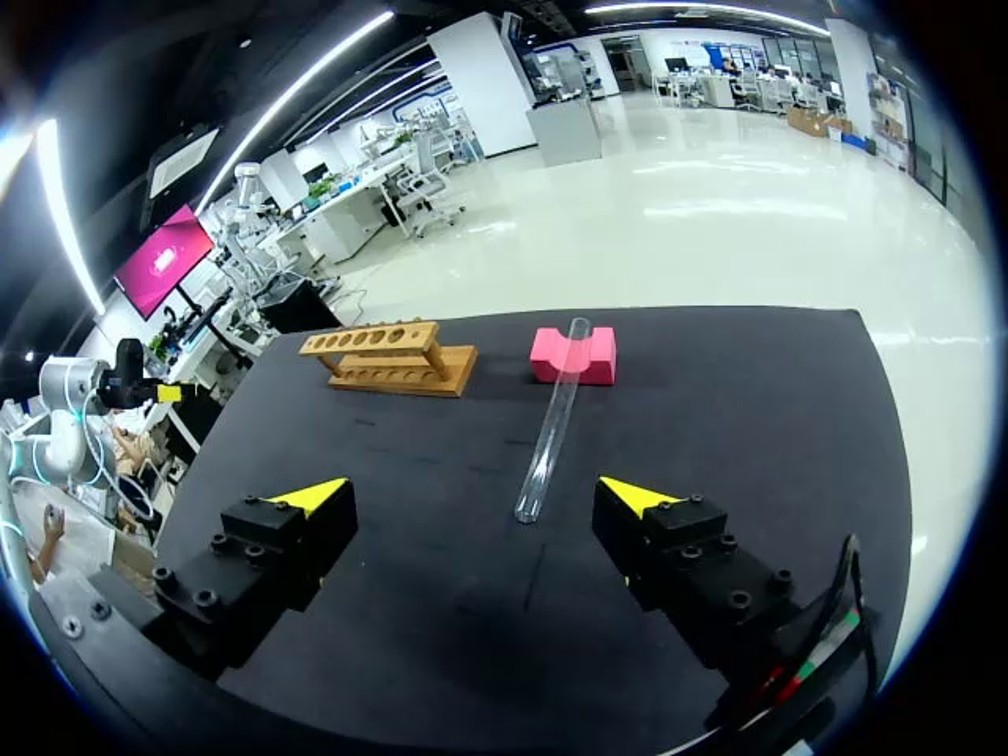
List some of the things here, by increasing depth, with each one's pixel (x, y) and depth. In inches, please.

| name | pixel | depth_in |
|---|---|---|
| clear glass test tube | [528, 507] | 10.1 |
| pink block | [592, 358] | 11.5 |
| wooden test tube rack | [432, 378] | 15.5 |
| white office chair | [426, 192] | 109.4 |
| white desk | [377, 177] | 115.1 |

